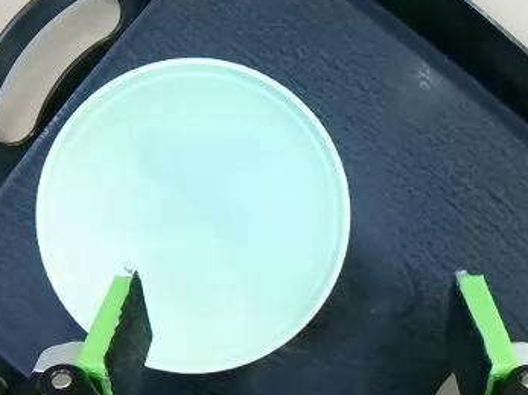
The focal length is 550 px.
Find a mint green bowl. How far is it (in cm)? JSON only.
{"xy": [195, 178], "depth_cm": 20.0}
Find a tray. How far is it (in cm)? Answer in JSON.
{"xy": [483, 167], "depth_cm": 26.5}
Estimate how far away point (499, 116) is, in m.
0.271
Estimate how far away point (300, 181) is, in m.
0.199
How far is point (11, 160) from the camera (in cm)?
23.0
